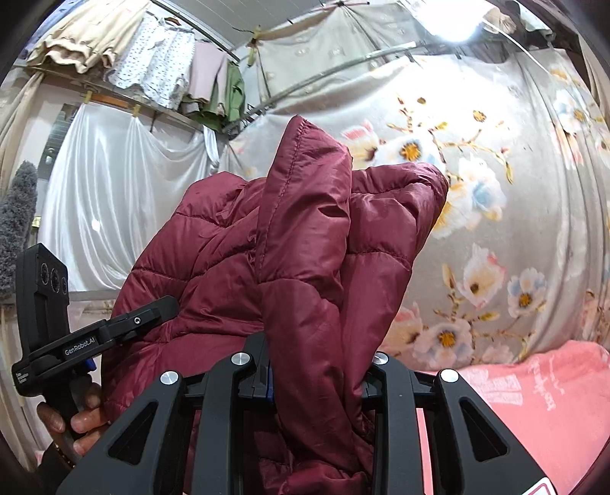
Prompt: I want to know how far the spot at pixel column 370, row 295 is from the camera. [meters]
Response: 0.088 meters

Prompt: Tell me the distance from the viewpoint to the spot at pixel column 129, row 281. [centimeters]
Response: 16.2 centimeters

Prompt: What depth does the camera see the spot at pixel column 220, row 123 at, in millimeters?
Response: 1052 millimeters

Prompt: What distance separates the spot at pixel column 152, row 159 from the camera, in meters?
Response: 0.744 meters

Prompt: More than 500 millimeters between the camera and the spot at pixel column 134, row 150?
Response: Yes

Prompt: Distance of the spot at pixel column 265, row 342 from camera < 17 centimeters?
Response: Yes

